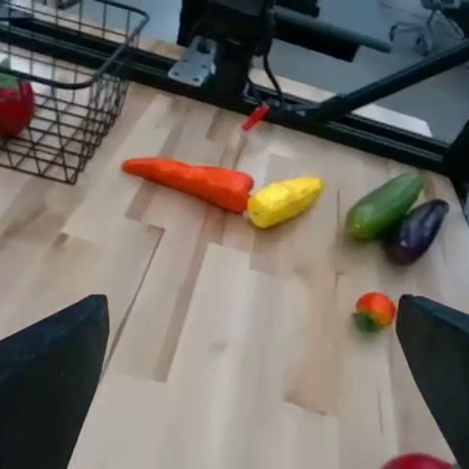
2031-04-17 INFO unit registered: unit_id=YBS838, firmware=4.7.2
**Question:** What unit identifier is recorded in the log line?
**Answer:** The recorded unit identifier is YBS838.

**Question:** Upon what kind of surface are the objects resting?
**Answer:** The objects are resting on a light wooden tabletop made of joined planks.

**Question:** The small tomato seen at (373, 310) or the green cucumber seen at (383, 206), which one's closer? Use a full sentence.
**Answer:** Of the two, the green cucumber seen at (383, 206) and the small tomato seen at (373, 310), the one nearest the camera is the small tomato.

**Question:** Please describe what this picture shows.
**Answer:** The picture shows several colourful vegetable-like items and a black wire basket on a wooden table, with dark gripper fingers visible at the left and right edges.

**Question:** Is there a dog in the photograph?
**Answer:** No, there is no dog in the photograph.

